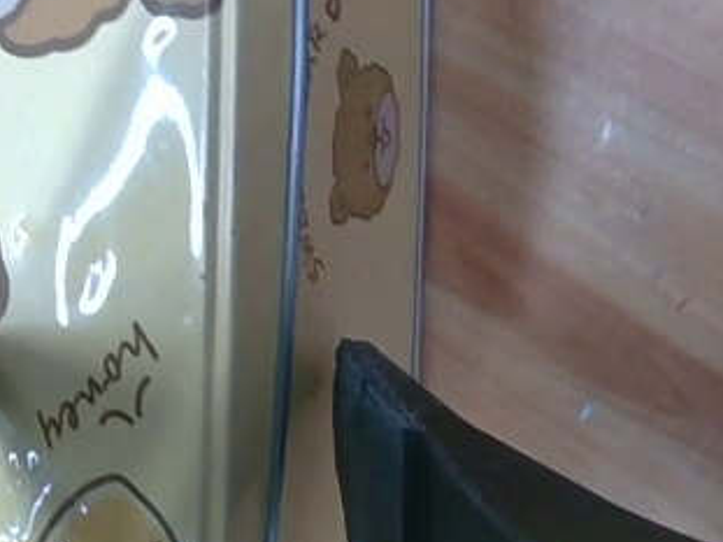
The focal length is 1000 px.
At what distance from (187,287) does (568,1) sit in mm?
78

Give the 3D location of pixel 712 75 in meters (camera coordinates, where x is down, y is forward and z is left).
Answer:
(-0.029, 0.154, -0.050)

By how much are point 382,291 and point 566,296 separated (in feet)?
0.100

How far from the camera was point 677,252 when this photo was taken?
0.526 feet

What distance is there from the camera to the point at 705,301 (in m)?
0.160

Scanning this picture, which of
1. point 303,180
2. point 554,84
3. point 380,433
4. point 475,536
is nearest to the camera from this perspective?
point 475,536

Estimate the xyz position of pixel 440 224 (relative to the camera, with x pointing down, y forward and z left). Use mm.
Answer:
(-8, 177, -13)

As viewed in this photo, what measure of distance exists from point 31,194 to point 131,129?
2.1 cm

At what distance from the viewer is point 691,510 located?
0.543 feet

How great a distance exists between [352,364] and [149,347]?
0.027 metres

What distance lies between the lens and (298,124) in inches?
5.27

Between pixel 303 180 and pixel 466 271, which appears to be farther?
pixel 466 271

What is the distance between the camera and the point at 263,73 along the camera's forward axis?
0.127 metres

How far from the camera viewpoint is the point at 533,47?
0.165m

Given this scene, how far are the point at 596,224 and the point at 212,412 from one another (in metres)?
0.071

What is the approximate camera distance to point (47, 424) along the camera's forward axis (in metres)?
0.141

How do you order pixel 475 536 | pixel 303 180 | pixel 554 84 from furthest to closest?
pixel 554 84 → pixel 303 180 → pixel 475 536

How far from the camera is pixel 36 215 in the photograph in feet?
0.450

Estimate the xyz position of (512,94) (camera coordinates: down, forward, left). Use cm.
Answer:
(-2.9, 16.8, -2.4)

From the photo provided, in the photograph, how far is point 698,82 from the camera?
15.5cm

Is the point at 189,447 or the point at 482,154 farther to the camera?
the point at 482,154

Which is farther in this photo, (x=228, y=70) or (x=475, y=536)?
(x=228, y=70)

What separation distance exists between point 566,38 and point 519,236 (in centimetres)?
3.2
